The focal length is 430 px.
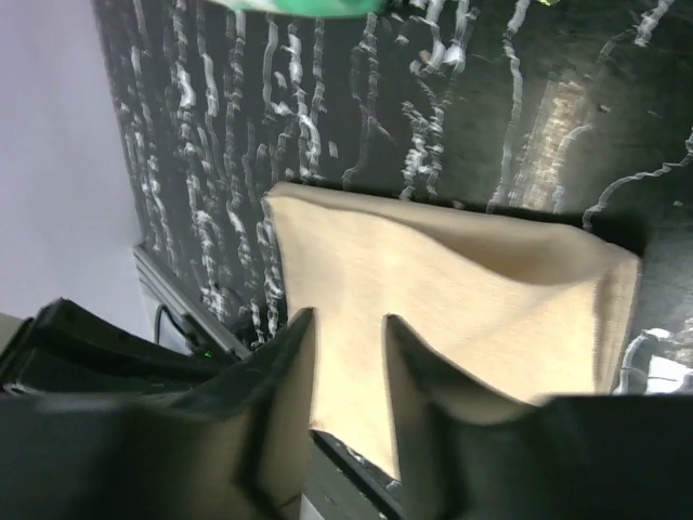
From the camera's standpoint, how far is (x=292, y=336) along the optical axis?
0.11 meters

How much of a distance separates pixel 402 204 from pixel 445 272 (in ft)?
0.16

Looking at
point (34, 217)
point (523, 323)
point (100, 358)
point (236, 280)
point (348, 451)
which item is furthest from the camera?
point (34, 217)

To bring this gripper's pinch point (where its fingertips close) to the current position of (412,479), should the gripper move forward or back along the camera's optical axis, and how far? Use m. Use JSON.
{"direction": "back", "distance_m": 0.075}

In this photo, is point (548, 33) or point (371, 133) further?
point (371, 133)

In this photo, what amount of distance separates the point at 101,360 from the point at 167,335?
52.5 centimetres

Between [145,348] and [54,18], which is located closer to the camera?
[145,348]

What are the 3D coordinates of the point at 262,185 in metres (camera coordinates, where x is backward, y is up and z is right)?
(-0.368, 0.068, -0.077)

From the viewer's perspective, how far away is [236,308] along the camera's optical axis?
1.665 feet

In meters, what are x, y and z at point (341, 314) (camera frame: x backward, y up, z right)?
(-0.329, -0.039, -0.007)

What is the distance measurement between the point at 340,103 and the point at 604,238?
0.560ft

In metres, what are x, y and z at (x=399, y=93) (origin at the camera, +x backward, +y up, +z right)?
(-0.232, 0.094, 0.026)

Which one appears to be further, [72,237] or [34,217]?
[72,237]

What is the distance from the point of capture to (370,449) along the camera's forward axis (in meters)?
0.38

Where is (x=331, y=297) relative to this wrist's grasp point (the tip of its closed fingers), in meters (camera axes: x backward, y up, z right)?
(-0.179, -0.006, -0.013)

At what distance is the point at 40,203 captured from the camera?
63.0cm

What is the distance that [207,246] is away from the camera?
508 millimetres

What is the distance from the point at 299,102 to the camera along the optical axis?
0.29 meters

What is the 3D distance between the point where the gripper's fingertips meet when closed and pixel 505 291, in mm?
91

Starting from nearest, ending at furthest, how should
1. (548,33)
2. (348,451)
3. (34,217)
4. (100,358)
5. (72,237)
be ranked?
(548,33)
(100,358)
(348,451)
(34,217)
(72,237)

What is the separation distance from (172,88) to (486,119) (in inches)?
14.15

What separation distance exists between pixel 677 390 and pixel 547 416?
0.20m

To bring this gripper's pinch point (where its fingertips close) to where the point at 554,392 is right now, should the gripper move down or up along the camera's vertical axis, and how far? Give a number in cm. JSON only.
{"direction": "down", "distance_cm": 4.7}

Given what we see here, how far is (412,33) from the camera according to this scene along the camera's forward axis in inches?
8.40

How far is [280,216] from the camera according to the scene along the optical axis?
320 millimetres

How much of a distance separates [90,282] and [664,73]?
0.83m

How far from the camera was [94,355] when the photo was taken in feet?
0.81
